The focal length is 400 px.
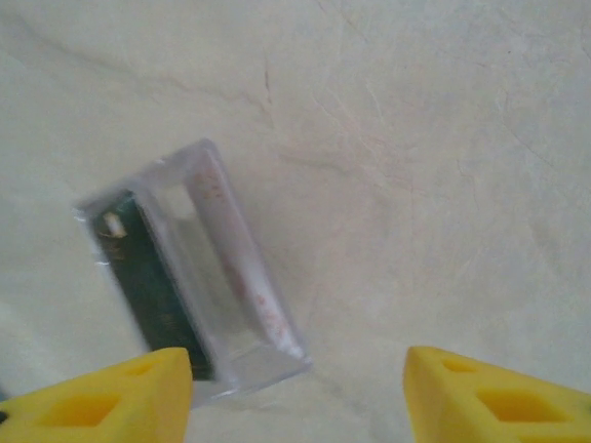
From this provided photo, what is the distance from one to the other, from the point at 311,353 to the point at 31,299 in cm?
15.4

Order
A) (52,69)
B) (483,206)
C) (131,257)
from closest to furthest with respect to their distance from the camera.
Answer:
1. (131,257)
2. (52,69)
3. (483,206)

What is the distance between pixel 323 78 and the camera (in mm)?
225

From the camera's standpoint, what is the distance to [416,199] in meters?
0.234

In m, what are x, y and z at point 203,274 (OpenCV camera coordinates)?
(-0.050, 0.029, 0.221)

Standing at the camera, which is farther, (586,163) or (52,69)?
(586,163)

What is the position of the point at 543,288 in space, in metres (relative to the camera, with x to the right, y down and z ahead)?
(0.150, 0.041, 0.245)

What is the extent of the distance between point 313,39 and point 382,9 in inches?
1.73

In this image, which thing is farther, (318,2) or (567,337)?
(567,337)

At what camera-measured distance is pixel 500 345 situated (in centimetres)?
24.2

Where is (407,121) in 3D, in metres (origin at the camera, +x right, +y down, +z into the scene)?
(0.065, -0.058, 0.231)

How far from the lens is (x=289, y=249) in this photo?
0.741ft

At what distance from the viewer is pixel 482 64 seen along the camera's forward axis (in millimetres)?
236

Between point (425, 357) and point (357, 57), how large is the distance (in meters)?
0.188

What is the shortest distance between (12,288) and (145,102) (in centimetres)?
12.1

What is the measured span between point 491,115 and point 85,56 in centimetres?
23.0

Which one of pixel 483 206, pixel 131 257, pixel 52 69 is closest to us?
pixel 131 257

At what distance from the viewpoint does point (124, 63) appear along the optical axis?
21.2cm

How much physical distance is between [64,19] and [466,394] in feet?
0.808

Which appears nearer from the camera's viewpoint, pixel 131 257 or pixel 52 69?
pixel 131 257

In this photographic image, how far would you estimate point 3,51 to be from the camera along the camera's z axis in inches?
8.07

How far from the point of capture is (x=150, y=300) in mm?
176

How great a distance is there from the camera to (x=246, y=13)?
0.219m
